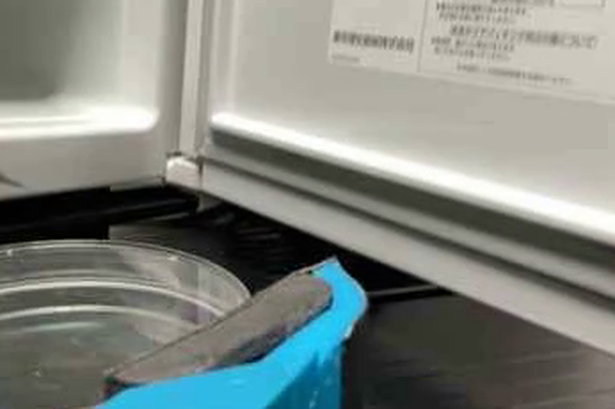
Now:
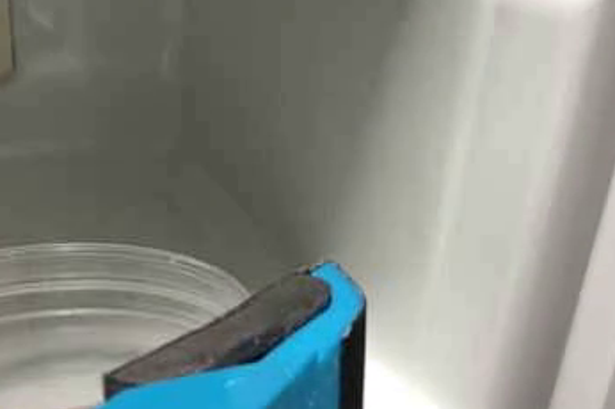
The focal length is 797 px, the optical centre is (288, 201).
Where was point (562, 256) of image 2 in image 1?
[175, 11]
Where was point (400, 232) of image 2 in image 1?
[102, 36]
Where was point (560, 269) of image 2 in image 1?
[175, 17]
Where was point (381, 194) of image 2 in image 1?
[89, 22]
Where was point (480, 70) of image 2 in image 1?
out of view
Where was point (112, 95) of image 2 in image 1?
out of view
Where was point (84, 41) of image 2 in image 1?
out of view
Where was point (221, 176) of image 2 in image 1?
out of view
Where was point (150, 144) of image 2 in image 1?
out of view
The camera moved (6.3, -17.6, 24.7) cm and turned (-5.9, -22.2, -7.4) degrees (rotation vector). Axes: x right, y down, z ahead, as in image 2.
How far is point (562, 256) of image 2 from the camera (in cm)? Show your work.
Match in image 1: (175, 11)
Lens distortion: small
Corrected for the turn = (175, 11) rotated by (5.9, 22.2, 7.4) degrees = (523, -79)
Parallax in y = -79 - 256 = -335 px
Pixels from centre = -79 - 201 = -280 px
Depth = (focal length * move down - pixels from centre * move ahead) / parallax = (797 * (-17.6) - (-280) * 24.7) / (-335) = (-14027.2 - (-6916)) / (-335) = -7111.2 / (-335) = 21.2 cm
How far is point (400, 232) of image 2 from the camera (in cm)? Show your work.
Match in image 1: (102, 36)
Lens distortion: small
Corrected for the turn = (102, 36) rotated by (5.9, 22.2, 7.4) degrees = (443, -54)
Parallax in y = -54 - 232 = -286 px
Pixels from centre = -54 - 201 = -255 px
Depth = (focal length * move down - pixels from centre * move ahead) / parallax = (797 * (-17.6) - (-255) * 24.7) / (-286) = (-14027.2 - (-6298.5)) / (-286) = -7728.7 / (-286) = 27.0 cm
